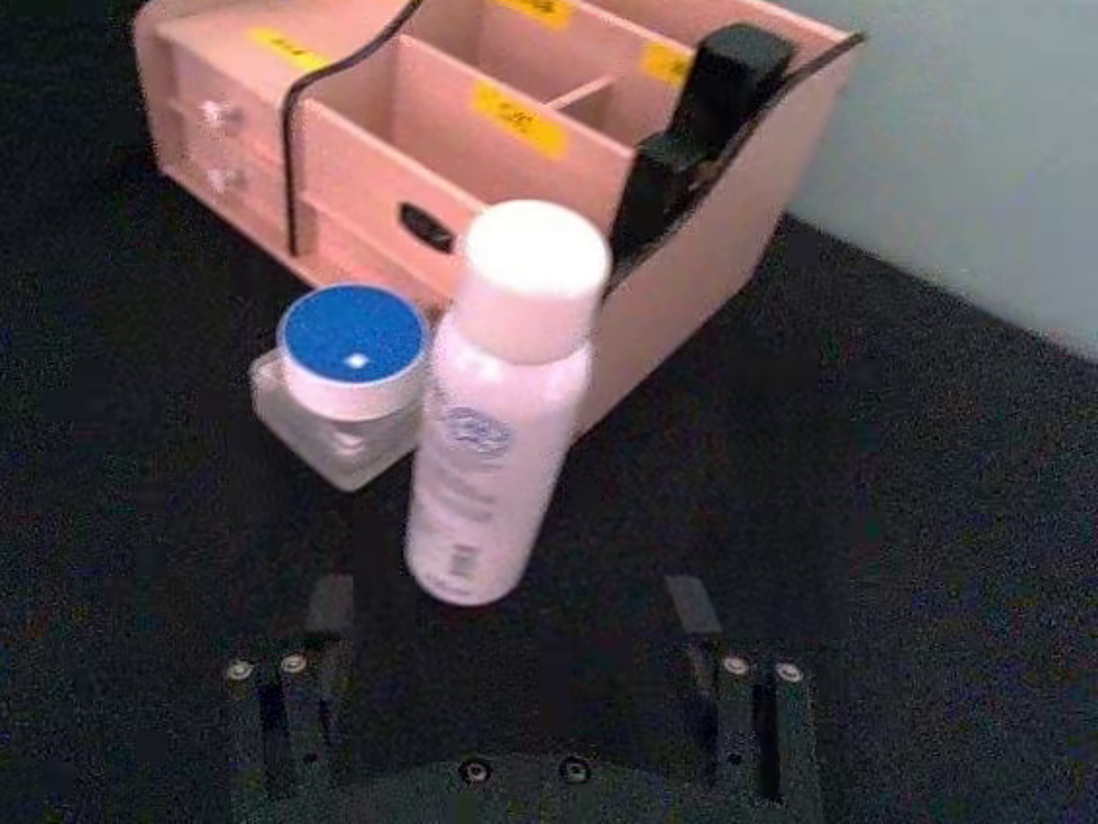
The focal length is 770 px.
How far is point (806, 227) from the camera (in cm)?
47.0
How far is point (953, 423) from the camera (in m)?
0.365
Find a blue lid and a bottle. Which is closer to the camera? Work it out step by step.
Blue lid: pixel (354, 334), depth: about 27.3 cm
Bottle: pixel (513, 353), depth: about 18.2 cm
Compare the depths: 18.2 < 27.3
Closer: bottle
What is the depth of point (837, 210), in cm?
48.4
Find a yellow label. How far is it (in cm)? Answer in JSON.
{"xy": [518, 117], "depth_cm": 31.4}
